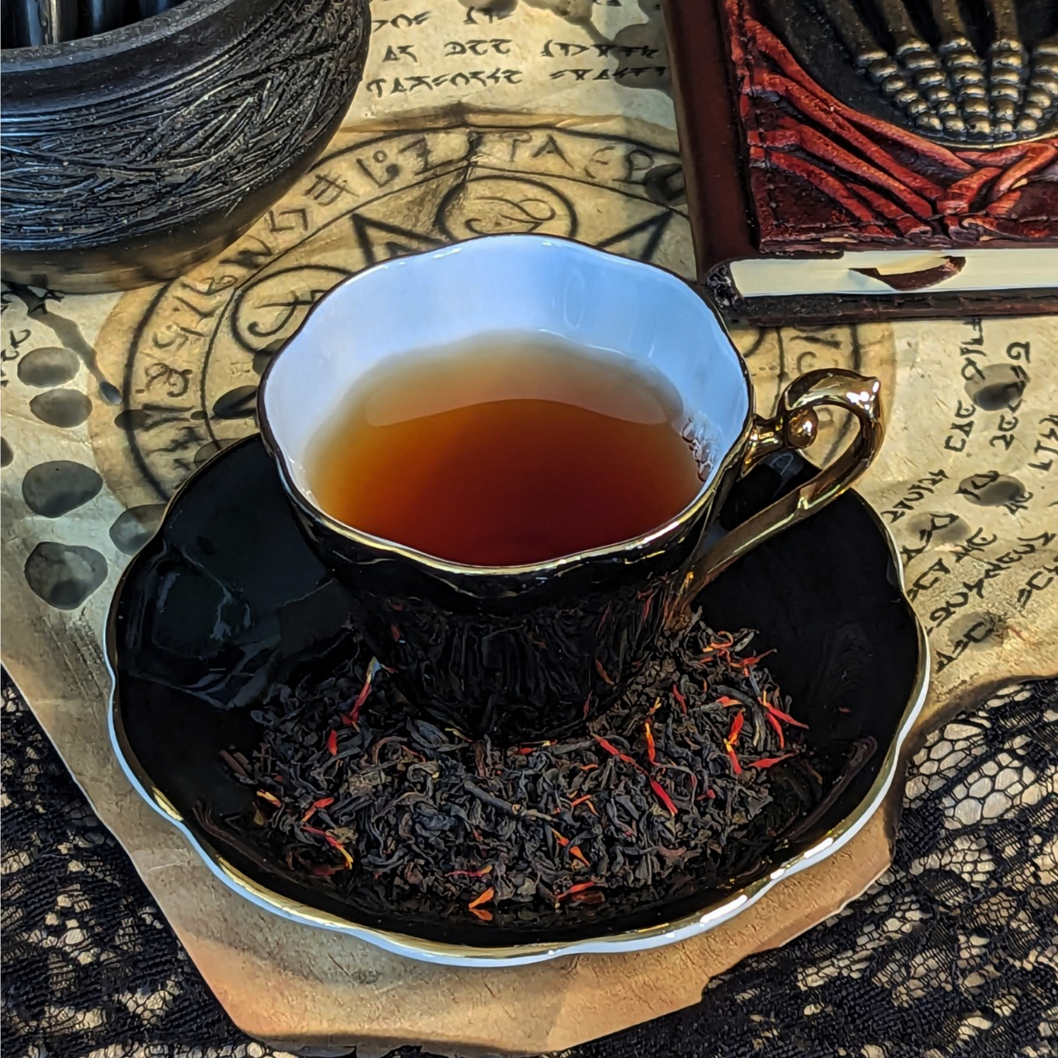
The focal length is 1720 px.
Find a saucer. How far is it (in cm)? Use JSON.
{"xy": [296, 614], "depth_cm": 31.5}
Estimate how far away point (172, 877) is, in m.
0.30
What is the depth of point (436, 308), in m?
0.30
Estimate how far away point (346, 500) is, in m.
0.29
